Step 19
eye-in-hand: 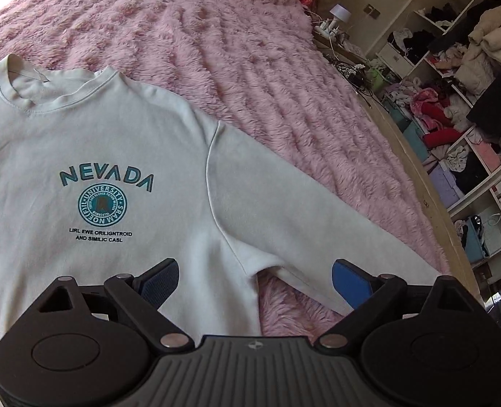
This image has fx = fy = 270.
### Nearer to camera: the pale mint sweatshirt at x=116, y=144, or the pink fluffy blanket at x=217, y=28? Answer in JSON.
{"value": "pale mint sweatshirt"}

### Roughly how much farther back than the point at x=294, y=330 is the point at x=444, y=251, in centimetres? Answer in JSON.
{"value_cm": 39.2}

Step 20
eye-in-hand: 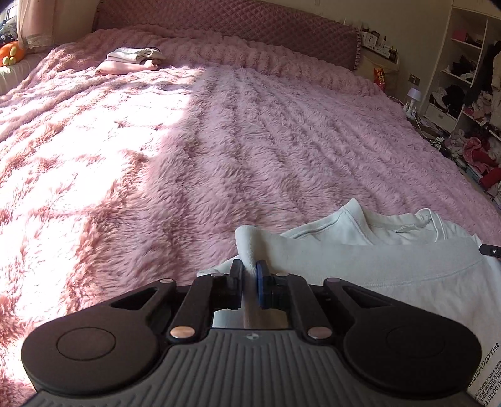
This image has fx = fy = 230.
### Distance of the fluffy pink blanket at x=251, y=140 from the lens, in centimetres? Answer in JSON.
{"value_cm": 37.4}

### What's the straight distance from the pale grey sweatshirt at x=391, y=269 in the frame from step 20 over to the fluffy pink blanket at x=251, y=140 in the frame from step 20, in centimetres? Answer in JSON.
{"value_cm": 28.4}

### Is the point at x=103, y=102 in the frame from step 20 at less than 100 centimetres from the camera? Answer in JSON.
{"value": true}

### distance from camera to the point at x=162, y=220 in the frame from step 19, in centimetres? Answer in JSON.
{"value_cm": 23.9}

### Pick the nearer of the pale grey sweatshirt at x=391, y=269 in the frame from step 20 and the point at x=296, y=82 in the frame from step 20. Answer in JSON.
{"value": "pale grey sweatshirt at x=391, y=269 in the frame from step 20"}

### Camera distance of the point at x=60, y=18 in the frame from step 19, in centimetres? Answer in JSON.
{"value_cm": 34.5}

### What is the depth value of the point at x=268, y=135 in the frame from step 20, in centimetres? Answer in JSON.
{"value_cm": 40.2}

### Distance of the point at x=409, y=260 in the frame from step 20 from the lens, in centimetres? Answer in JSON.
{"value_cm": 19.7}

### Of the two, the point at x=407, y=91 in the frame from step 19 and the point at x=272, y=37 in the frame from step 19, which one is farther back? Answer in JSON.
{"value": "point at x=407, y=91 in the frame from step 19"}

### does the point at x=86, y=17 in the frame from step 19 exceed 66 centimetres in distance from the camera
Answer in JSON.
{"value": false}

